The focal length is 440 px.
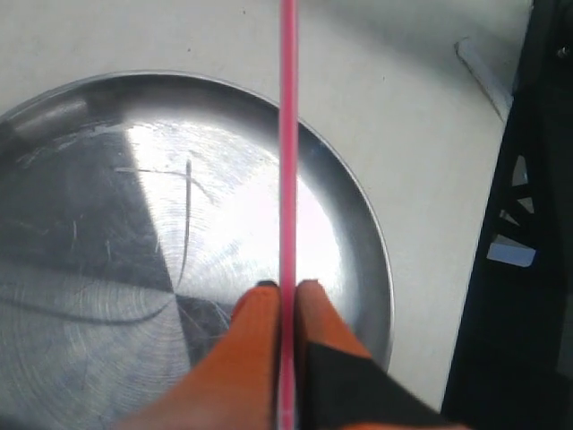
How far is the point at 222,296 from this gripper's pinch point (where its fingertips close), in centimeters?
14.3

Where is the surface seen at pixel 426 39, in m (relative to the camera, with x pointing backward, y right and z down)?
(-0.345, 0.109, -0.121)

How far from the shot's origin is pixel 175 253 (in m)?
0.254

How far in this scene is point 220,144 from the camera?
276 millimetres

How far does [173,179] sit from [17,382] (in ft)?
0.424

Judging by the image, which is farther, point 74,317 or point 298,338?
point 74,317

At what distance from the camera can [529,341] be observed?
42.7 cm

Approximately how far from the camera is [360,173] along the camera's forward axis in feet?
0.989

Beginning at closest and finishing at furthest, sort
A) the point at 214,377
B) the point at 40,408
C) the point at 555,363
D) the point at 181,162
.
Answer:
the point at 214,377
the point at 40,408
the point at 181,162
the point at 555,363

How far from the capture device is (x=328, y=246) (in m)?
0.278

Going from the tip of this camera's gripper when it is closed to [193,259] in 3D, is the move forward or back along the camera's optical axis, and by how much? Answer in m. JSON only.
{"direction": "forward", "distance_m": 0.136}

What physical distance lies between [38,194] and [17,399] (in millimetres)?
104

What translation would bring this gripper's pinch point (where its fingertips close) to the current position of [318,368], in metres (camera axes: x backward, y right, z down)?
(0.044, 0.004, -0.002)

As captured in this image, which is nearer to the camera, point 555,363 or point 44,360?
point 44,360

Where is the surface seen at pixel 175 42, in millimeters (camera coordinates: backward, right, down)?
(-288, -71, -99)

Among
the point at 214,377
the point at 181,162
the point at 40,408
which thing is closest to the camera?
the point at 214,377

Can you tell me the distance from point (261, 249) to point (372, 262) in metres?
0.070

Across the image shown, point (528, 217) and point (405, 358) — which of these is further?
point (528, 217)

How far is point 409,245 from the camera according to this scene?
298mm

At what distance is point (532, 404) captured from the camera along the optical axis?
38.8 cm

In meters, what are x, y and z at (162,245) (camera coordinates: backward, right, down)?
(-0.253, -0.071, 0.029)

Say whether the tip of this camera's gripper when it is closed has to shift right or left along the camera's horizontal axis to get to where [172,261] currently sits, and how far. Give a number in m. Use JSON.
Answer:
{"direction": "left", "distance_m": 0.067}

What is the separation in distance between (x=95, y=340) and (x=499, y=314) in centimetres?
38.7

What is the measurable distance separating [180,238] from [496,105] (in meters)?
0.259

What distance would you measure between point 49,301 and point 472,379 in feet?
1.192

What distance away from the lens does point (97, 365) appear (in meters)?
0.230

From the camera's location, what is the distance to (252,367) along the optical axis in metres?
0.075
